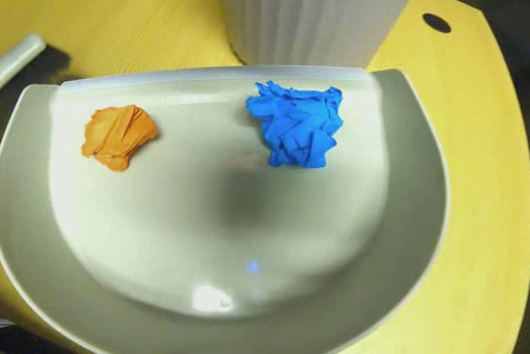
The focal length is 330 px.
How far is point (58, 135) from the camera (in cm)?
17.4
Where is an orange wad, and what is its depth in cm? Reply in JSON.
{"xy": [117, 134], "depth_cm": 16.4}
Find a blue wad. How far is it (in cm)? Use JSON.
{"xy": [297, 123], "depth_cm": 16.1}
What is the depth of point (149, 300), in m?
0.147
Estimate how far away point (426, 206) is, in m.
0.128
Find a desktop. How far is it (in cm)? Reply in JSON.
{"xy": [479, 223], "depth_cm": 27.5}
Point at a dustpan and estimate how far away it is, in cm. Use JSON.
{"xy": [220, 296], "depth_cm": 14.9}
